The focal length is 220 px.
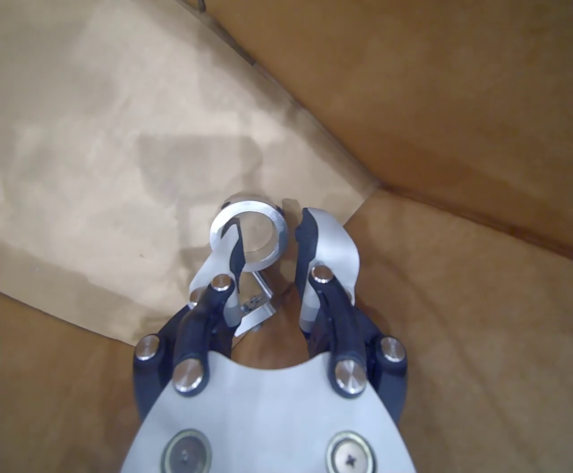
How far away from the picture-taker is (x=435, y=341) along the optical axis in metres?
0.08

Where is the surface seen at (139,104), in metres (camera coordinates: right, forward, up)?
(-0.074, 0.109, 0.066)

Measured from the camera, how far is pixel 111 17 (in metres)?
0.09

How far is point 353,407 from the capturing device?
0.05 m

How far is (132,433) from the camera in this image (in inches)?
4.90

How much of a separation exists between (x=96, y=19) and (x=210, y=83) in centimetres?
6.1

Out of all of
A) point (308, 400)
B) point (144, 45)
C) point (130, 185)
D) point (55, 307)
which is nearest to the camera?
point (308, 400)

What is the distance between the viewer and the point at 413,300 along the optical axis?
0.09 meters

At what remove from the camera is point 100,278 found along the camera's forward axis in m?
0.14

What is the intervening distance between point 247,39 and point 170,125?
0.06m

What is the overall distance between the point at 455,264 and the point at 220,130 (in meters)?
0.14

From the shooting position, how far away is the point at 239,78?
114 millimetres

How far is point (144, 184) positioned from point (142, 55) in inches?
2.66

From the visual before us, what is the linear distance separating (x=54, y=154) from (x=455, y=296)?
21.0cm

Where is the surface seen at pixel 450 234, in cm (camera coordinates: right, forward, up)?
(8.1, 9.6, -0.3)

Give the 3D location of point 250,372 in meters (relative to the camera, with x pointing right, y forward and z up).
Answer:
(-0.008, 0.058, -0.041)

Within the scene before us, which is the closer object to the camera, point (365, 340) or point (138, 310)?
point (365, 340)

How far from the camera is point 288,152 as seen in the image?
0.13m

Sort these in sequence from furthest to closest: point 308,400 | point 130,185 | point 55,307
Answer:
point 55,307 → point 130,185 → point 308,400

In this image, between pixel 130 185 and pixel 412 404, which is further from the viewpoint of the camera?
pixel 130 185

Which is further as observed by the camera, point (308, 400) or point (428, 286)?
point (428, 286)

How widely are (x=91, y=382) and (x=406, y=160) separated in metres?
0.23

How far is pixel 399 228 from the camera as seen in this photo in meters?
0.12
